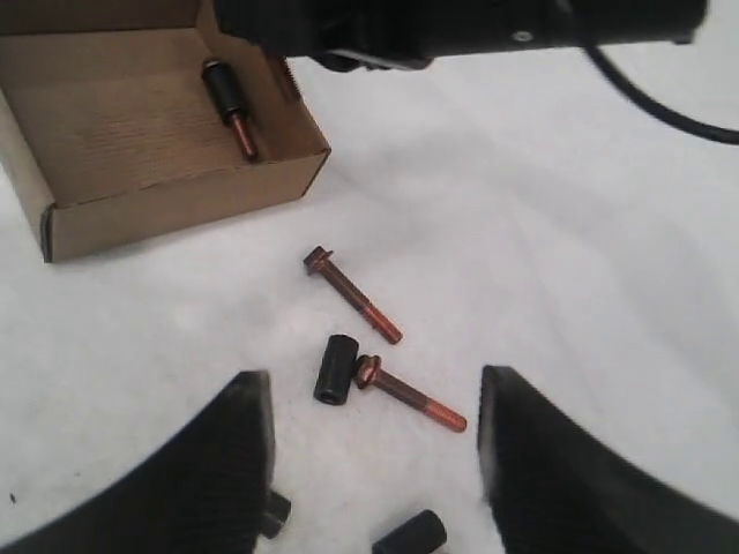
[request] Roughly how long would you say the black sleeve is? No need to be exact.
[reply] 0.04m
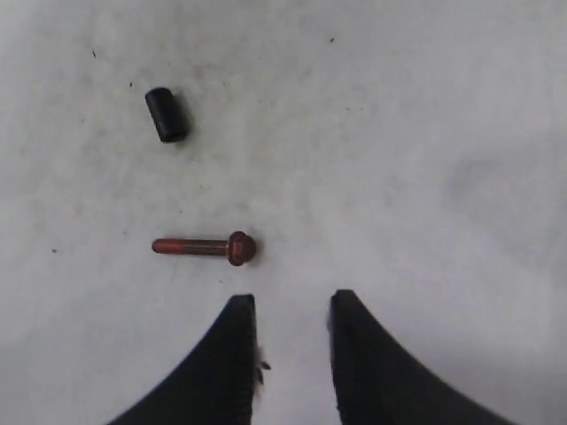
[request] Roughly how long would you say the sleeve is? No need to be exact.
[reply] 0.03m
